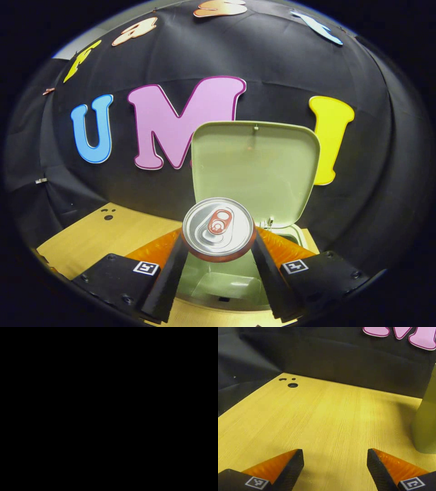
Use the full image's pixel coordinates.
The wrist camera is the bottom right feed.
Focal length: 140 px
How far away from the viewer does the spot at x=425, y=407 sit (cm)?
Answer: 37.2
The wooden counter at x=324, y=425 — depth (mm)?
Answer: 466
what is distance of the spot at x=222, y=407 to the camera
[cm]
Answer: 67.4
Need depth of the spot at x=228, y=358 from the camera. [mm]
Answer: 580
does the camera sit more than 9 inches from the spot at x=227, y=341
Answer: Yep
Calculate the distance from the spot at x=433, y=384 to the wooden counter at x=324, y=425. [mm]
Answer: 396
